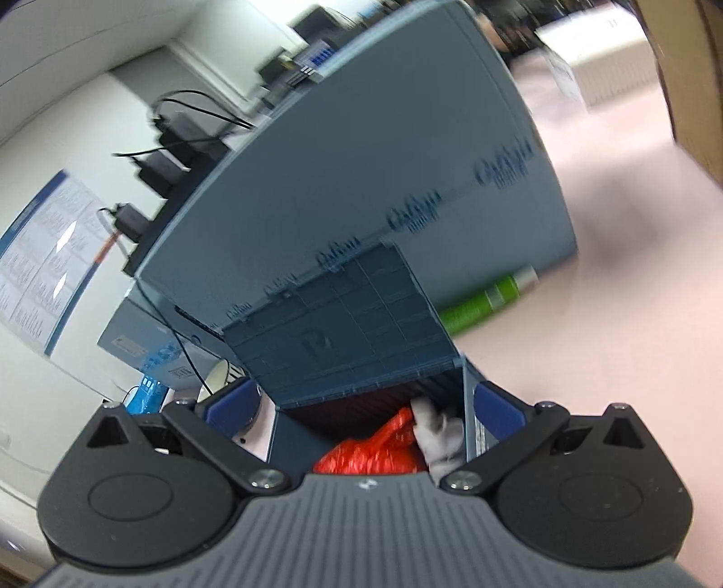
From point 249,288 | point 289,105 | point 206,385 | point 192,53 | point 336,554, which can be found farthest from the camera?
point 192,53

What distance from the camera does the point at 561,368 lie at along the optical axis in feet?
0.858

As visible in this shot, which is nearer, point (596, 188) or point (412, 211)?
point (412, 211)

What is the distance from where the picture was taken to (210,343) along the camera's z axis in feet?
1.726

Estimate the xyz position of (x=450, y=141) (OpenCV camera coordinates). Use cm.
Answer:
(6.5, -12.1, 23.1)

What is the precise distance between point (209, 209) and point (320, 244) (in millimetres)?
117

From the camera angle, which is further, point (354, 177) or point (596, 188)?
point (596, 188)

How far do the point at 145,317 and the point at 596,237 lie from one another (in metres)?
0.641

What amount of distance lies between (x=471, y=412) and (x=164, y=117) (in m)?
0.481

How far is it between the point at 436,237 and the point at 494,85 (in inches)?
5.86

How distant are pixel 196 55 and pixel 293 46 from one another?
132.1 centimetres

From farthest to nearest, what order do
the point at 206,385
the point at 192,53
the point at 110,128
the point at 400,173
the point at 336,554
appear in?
the point at 192,53
the point at 110,128
the point at 206,385
the point at 400,173
the point at 336,554

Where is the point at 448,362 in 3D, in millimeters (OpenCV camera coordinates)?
(59, 45, 233)

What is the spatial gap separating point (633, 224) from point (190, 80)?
4410 millimetres

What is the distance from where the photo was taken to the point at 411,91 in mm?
204

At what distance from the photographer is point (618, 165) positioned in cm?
31.8

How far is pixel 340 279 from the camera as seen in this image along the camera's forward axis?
233 mm

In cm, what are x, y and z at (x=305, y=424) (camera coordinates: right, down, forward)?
(-6.8, 14.2, 35.7)

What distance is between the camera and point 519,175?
9.65 inches

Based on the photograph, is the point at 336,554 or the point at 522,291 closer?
the point at 336,554

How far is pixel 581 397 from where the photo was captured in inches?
9.19

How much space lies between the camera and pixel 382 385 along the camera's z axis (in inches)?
10.42

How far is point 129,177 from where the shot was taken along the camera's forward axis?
2.196 meters
